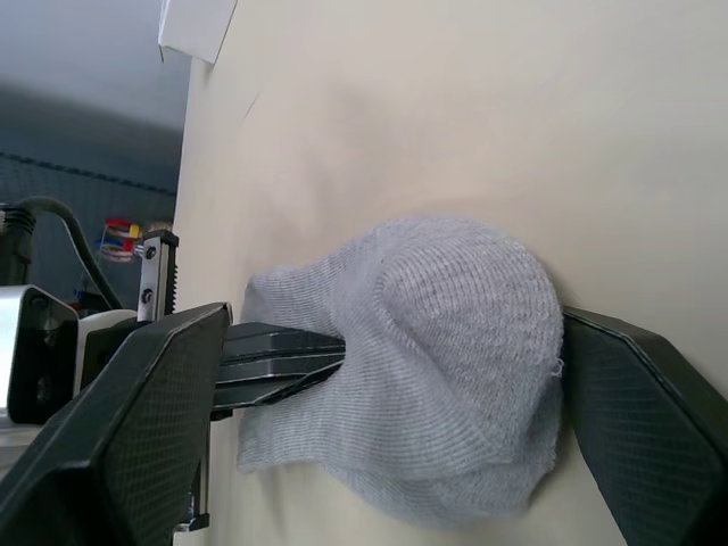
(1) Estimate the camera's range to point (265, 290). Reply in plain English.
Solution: From the viewpoint of this photo, point (265, 290) is 17.1cm away.
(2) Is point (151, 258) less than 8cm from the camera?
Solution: No
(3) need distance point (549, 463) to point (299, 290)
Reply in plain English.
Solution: In the real scene, point (549, 463) and point (299, 290) are separated by 9.7cm, point to point.
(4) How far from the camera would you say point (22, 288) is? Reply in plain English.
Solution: Looking through the camera, point (22, 288) is about 13.8cm away.
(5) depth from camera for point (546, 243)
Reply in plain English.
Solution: Point (546, 243) is at a depth of 9.2cm.
